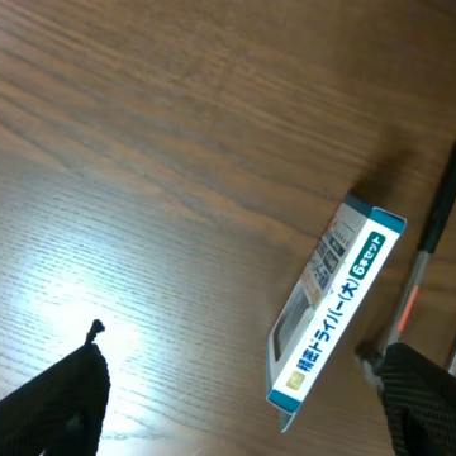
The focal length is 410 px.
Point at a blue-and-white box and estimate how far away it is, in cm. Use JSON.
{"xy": [365, 229], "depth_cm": 22.6}
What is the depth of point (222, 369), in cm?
32.7
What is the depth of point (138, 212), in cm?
29.6
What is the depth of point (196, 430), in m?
0.339
